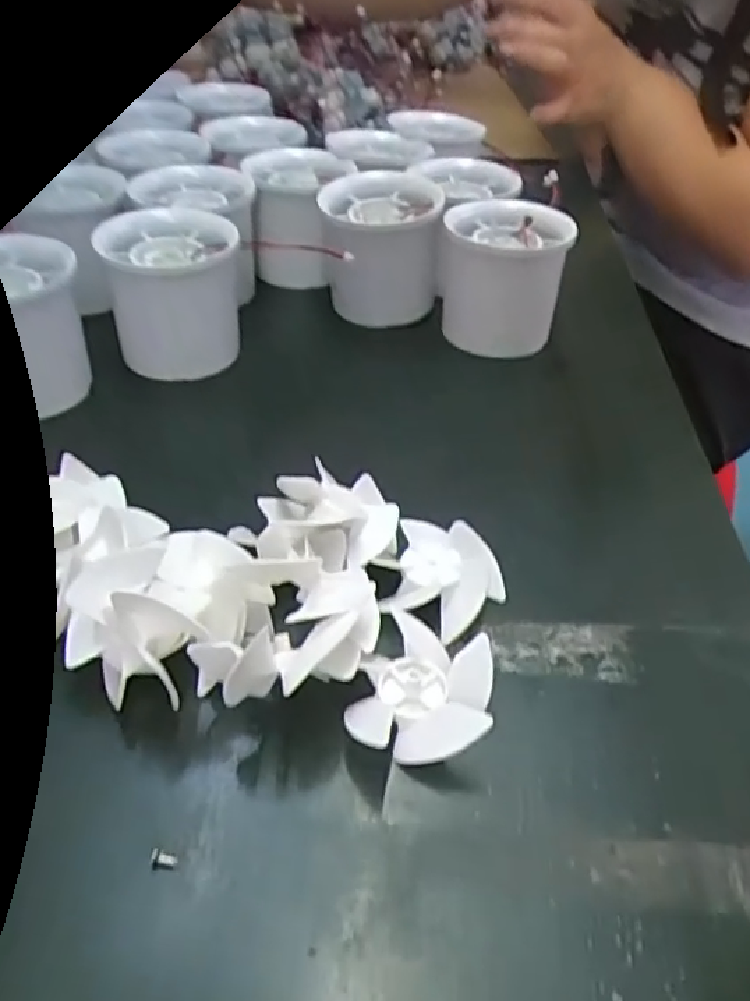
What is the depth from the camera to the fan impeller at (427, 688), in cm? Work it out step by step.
Edge pixels: (407, 612), (407, 766)
True size parallel to the image plane: about 4.0 cm
Size in pixels = 766 - 612 = 154 px
Focal length: about 780 px
Depth = focal length * true size / size in pixels = 780 * 4.0 / 154 = 20.3 cm
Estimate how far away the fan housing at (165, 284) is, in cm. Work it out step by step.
Edge pixels: (165, 208), (165, 382)
True size parallel to the image plane: about 7.2 cm
Size in pixels = 382 - 208 = 174 px
Depth = focal length * true size / size in pixels = 780 * 7.2 / 174 = 32.3 cm
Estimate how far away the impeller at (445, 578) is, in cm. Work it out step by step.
Edge pixels: (452, 524), (451, 643)
True size parallel to the image plane: about 3.6 cm
Size in pixels = sqrt((452 - 451)^2 + (643 - 524)^2) = 119 px
Depth = focal length * true size / size in pixels = 780 * 3.6 / 119 = 23.6 cm
